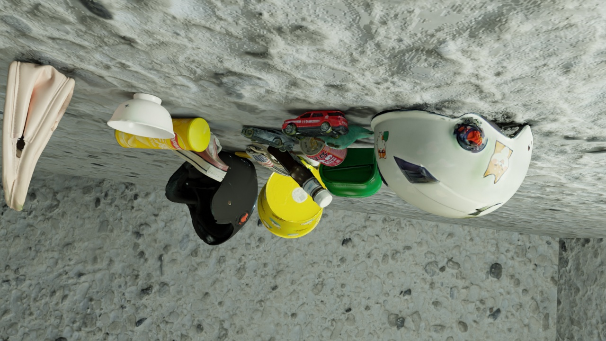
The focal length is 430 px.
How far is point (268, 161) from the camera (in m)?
1.153
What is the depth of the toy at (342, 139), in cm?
80.4
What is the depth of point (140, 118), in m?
0.770
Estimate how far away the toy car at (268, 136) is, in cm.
94.0
